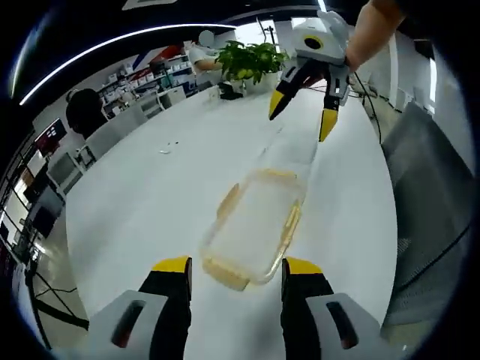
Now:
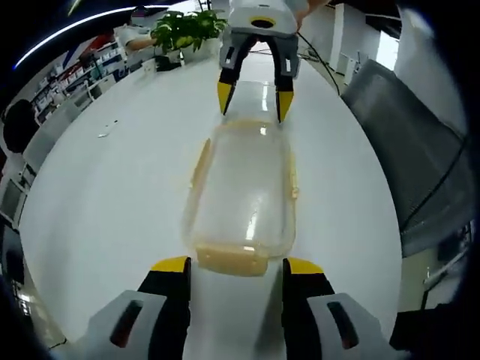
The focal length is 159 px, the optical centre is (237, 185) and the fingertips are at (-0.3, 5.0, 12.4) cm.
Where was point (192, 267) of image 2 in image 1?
[194, 269]
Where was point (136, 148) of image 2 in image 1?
[188, 171]
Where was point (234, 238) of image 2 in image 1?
[233, 259]
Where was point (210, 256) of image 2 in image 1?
[212, 266]
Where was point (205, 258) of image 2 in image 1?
[208, 267]
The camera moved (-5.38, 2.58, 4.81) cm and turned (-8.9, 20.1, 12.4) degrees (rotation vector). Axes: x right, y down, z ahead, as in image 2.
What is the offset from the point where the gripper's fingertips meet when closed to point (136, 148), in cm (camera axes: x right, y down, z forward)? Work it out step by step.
Match in image 1: (188, 171)
Lens distortion: too large to triangulate
Estimated depth ≈ 23.1 cm
Right of the camera ≈ -17.5 cm
Down from the camera ≈ -6.5 cm
Offset = (right, down, depth) − fingertips = (-17.5, -6.5, 23.1) − (-0.3, 5.0, 12.4) = (-17.2, -11.5, 10.7) cm
Between the fingers? no
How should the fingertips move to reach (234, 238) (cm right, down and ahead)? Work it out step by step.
Match in image 1: (233, 259)
Lens distortion: small
With the camera's turn undone = (233, 259) rotated by (8.9, -20.1, -12.4) degrees = (191, 239)
Disparity in x = 191 − 234 = -43 px
Pixels from centre = 191 − 237 = -46 px
Depth = (focal length × move right − pixels from centre × move ahead) / disparity = (159 × (-5.38) − (-46) × 4.81) / (-43) = (-855.42 − (-221.26)) / (-43) = -634.16 / (-43) = 14.7 cm
Right of the camera = (x − centre x) × depth / focal length = (234 − 237) × 14.7 / 159 = -0.3 cm
Down from the camera = (y − centre y) × depth / focal length = (238 − 185) × 14.7 / 159 = 4.9 cm
Offset = (right, down, depth) − fingertips = (-0.3, 4.9, 14.7) − (-0.3, 5.0, 12.4) = (0.0, -0.1, 2.3) cm
Between the fingers? no
